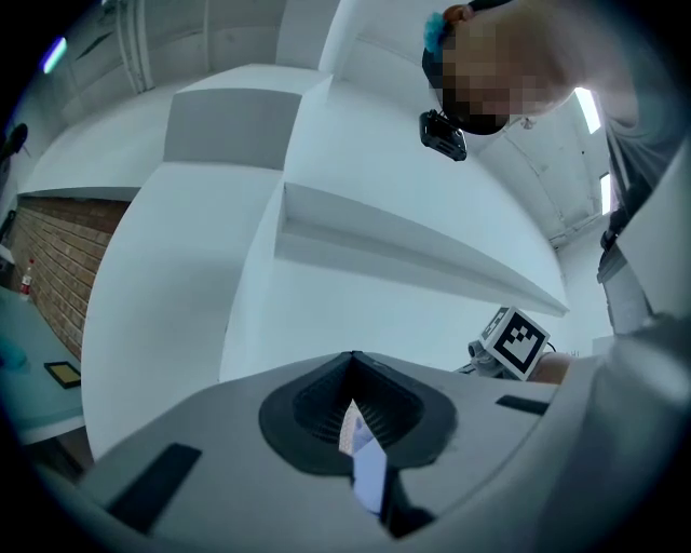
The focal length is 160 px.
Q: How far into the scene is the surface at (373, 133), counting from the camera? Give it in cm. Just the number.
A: 60.0
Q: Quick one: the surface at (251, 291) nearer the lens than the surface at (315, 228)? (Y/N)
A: Y.
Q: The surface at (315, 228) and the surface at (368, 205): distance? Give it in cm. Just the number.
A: 19.9
